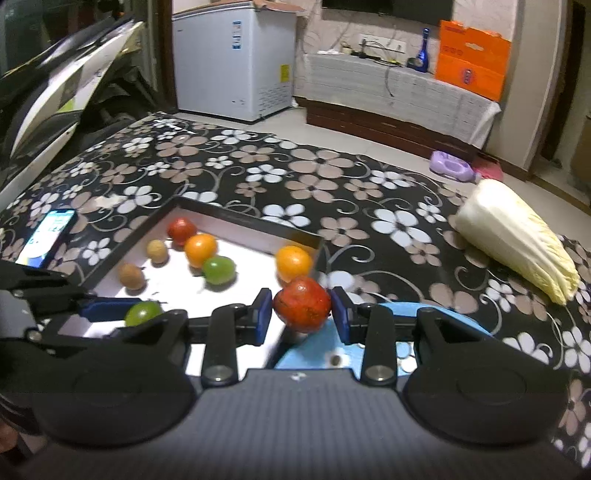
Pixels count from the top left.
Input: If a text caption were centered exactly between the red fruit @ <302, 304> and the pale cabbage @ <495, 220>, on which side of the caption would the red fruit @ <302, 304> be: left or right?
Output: Left.
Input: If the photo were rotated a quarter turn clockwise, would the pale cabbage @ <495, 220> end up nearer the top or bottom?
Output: Bottom.
